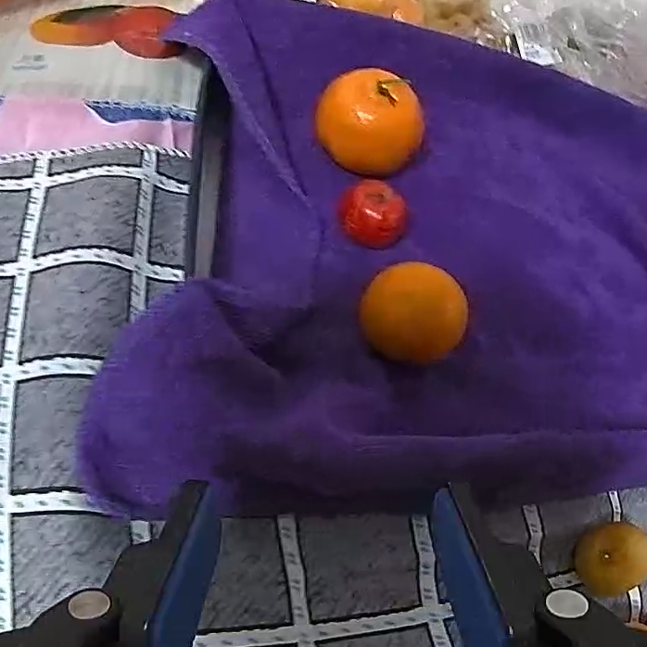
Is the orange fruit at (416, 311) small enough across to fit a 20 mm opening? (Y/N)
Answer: N.
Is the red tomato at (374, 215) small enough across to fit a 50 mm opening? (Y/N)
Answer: Y.
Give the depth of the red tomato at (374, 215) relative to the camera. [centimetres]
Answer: 19.5 cm.
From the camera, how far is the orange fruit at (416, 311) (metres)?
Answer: 0.168 m.
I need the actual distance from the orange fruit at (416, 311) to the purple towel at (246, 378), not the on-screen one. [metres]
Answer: 0.057 m.
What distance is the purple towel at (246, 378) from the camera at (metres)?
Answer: 0.142 m.
